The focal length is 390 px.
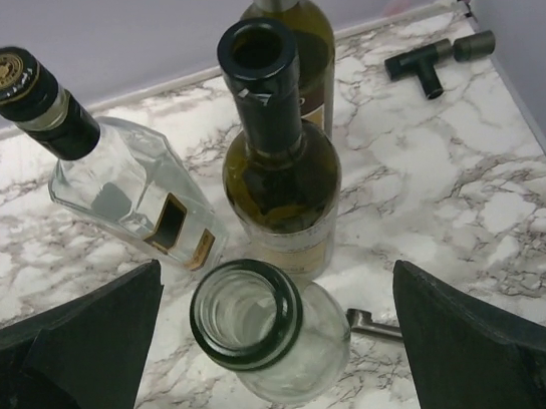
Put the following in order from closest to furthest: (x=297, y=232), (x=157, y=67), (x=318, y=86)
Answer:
(x=297, y=232) < (x=318, y=86) < (x=157, y=67)

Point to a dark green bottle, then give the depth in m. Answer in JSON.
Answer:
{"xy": [280, 178], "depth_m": 0.211}

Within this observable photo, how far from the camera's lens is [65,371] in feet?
0.285

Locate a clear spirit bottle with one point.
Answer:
(127, 192)

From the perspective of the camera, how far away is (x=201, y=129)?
19.02 inches

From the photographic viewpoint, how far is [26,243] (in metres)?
0.454

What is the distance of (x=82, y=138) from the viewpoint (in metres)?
0.209

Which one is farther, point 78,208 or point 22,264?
point 22,264

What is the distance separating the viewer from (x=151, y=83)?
51.7 cm

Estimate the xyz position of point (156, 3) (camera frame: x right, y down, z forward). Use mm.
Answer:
(-123, -212, 426)

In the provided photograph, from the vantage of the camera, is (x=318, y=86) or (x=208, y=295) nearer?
(x=208, y=295)

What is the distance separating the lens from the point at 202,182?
45.6cm

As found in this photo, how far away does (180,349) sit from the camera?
391 millimetres

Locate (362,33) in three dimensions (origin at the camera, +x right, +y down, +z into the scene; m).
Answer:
(0.117, -0.222, 0.512)

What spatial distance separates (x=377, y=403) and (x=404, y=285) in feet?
0.915

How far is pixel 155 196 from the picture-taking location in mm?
257

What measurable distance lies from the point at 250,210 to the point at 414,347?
131 millimetres

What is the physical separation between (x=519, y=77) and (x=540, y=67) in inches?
1.31

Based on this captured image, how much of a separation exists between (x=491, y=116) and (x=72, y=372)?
1.593 feet
